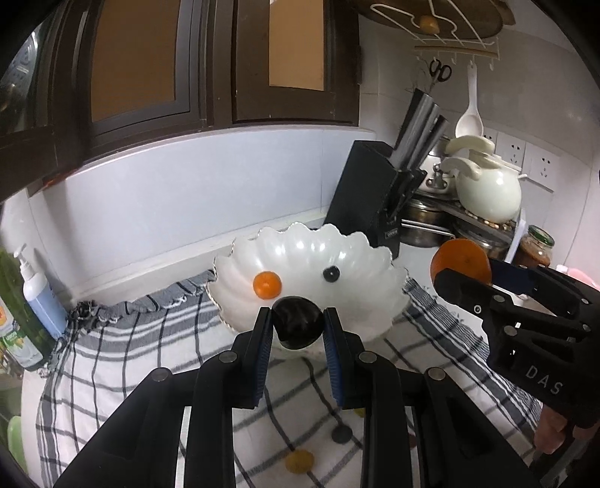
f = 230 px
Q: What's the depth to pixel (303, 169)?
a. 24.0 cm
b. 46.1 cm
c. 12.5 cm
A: b.
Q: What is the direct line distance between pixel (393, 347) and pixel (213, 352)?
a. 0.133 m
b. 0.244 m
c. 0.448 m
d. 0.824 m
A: b.
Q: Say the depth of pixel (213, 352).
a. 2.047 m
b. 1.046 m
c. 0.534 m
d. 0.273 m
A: d.
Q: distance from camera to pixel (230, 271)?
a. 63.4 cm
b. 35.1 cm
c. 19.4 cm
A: b.
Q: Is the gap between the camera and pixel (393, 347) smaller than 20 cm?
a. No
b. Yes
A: a.
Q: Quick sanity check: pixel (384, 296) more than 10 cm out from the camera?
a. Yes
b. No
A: a.
